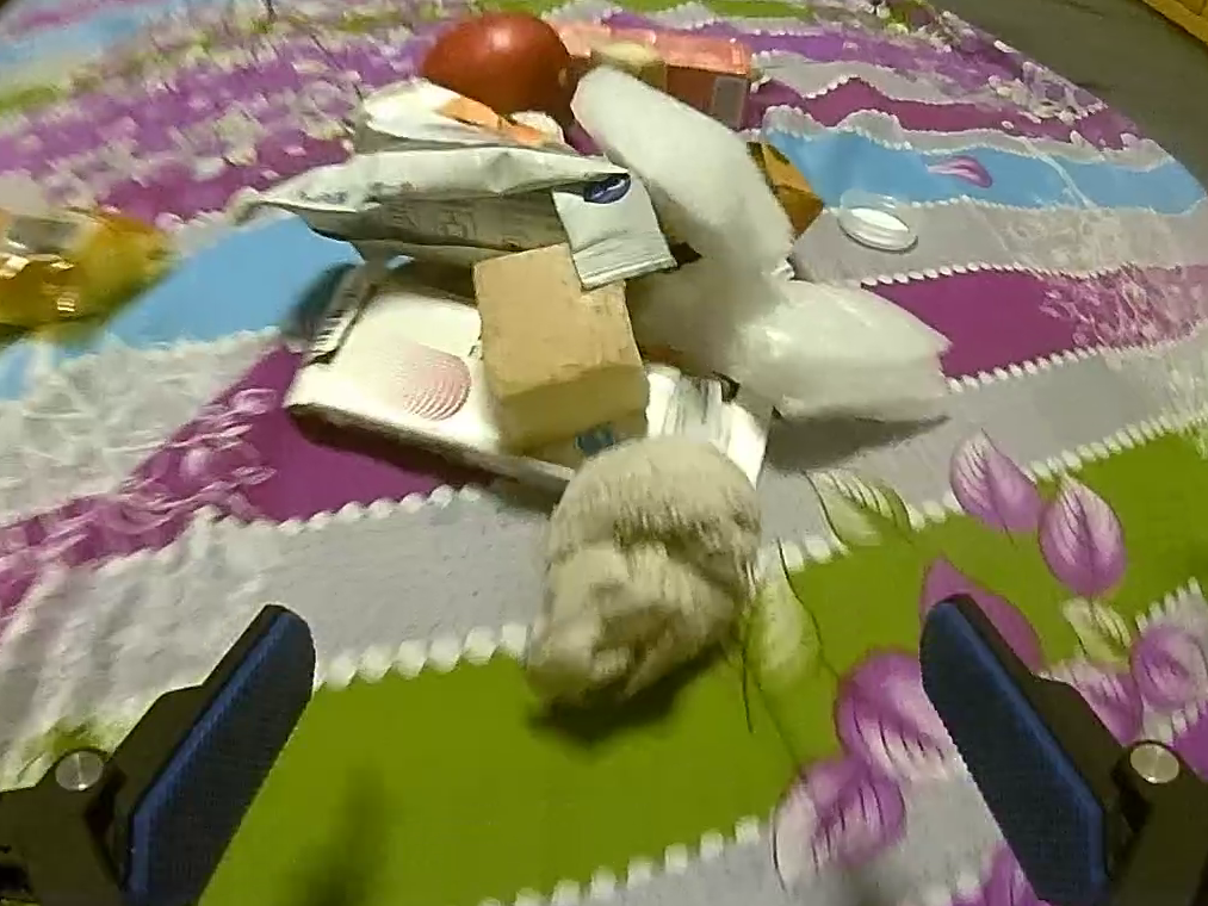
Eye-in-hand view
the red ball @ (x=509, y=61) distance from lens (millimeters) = 279
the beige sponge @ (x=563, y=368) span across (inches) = 1.4
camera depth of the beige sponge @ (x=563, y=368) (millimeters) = 169
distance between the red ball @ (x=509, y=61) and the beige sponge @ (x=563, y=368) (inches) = 7.1
